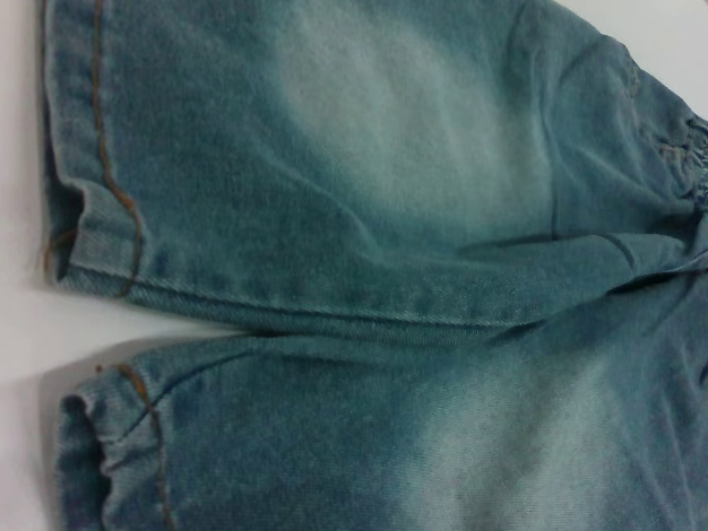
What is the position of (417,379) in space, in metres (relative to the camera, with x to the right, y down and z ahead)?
(0.023, 0.041, 0.246)

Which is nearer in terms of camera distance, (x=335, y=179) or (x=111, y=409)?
(x=111, y=409)

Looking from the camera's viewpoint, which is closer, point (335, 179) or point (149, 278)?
point (149, 278)

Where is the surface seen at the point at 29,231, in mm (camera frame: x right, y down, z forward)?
(-79, -8, 168)

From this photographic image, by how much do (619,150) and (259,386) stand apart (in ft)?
1.028

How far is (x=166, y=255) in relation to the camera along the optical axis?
181 millimetres

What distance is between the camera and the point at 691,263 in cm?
39.7

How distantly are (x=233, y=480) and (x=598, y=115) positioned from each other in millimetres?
326

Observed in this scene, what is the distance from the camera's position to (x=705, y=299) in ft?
1.383

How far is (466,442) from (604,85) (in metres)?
0.266

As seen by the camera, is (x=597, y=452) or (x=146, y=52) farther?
(x=597, y=452)

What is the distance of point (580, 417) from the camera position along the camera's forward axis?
307 millimetres

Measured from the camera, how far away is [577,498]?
29.5 cm

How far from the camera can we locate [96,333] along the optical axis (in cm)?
17.3

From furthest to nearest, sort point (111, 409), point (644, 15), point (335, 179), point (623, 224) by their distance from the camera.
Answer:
1. point (644, 15)
2. point (623, 224)
3. point (335, 179)
4. point (111, 409)

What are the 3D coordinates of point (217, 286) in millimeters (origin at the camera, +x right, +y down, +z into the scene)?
(-37, 6, 187)

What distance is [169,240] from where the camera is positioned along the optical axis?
183mm

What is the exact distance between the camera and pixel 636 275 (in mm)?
326

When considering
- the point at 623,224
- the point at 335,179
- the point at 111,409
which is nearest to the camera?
the point at 111,409

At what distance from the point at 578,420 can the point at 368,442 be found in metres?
0.126

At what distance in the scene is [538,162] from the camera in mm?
352

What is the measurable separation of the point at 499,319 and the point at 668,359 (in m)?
0.195

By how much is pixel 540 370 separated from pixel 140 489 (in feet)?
0.599
